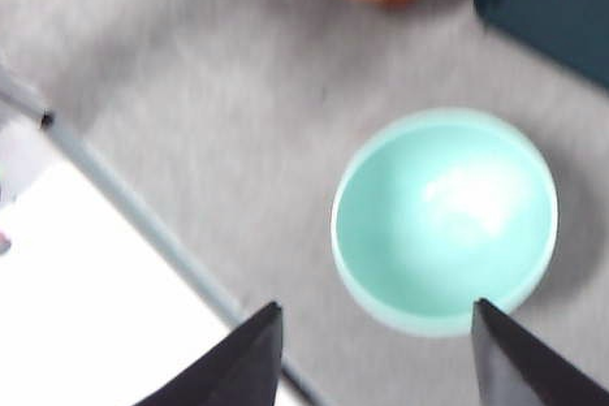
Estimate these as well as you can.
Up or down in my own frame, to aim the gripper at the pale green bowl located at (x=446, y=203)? Move down.
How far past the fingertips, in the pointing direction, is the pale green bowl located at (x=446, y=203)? 9 inches from the fingertips.
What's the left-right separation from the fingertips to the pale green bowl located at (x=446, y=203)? I'd say 2 inches to the right.
